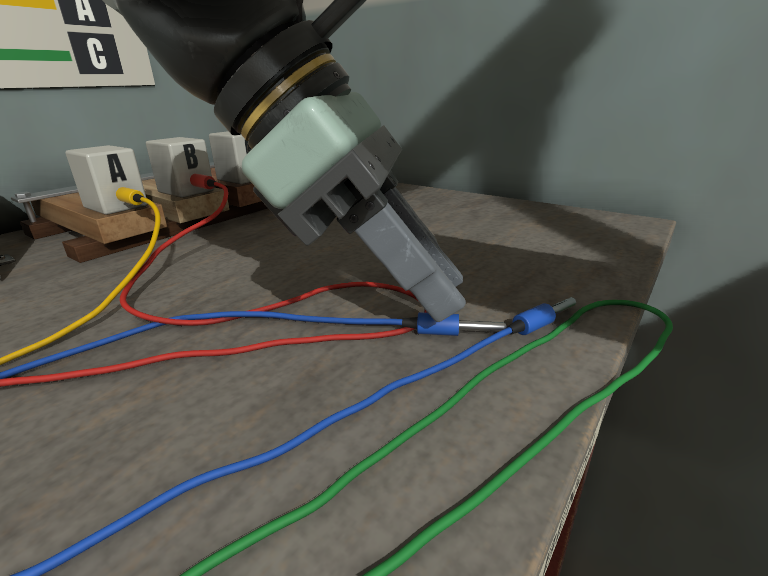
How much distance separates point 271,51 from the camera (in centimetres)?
18.7

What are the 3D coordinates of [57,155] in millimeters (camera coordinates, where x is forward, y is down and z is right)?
(513, -160, -395)

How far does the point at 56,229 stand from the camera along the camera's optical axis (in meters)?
0.478

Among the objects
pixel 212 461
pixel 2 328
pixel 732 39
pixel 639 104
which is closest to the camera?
pixel 212 461

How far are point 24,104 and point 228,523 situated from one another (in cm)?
55.5

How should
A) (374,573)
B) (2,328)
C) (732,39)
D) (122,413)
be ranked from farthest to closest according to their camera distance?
(732,39), (2,328), (122,413), (374,573)

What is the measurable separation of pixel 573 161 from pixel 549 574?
68.5cm

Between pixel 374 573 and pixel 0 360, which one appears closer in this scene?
pixel 374 573

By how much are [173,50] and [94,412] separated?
179 millimetres

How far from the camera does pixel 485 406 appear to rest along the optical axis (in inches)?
8.43

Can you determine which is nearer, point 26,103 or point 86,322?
point 86,322

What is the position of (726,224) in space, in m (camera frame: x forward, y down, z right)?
(0.471, -0.071, 0.380)

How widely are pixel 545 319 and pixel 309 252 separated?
0.232 meters

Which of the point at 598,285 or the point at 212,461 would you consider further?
the point at 598,285

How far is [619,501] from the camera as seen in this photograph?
2.240ft

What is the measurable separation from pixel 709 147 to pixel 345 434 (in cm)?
49.9

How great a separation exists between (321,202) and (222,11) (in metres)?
0.092

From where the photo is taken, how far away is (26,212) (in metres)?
0.465

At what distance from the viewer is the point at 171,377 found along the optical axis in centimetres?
24.1

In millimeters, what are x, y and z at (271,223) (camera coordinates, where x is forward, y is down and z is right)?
(500, -76, -133)

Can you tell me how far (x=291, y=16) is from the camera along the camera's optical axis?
0.648 ft

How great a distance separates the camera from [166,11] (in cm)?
18.3

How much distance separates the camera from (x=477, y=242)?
1.404 feet
